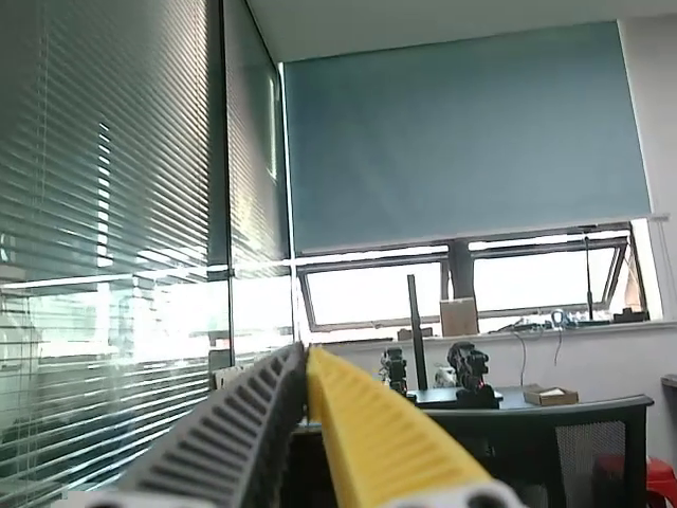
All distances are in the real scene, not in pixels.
How far is it from the point at column 360, row 235 over to the point at column 523, row 98?
=> 0.90 m
Work out how far the point at column 523, row 98 is from the camera's viewpoint.
=> 2.03 m
The point at column 537, row 360 — depth?
=> 2.10 m
Compute the depth of the point at column 360, row 235 in camera coordinates.
=> 2.09 m
In the actual world, the point at column 313, row 311 is how far from the point at column 336, row 275?
=> 0.20 m
Estimate the distance between the camera and the point at column 606, row 318.
=> 2.09 m
